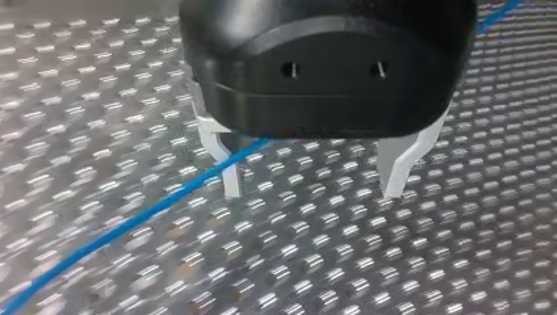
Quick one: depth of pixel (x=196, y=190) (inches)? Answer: Around 8.5in
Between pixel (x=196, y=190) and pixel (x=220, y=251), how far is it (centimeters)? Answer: Around 3.6cm
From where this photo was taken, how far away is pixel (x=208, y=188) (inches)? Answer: Around 8.7in
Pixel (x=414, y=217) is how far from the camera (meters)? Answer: Around 0.249m
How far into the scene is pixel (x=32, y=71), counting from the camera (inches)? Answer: Around 8.9in
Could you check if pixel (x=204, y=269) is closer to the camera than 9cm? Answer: No
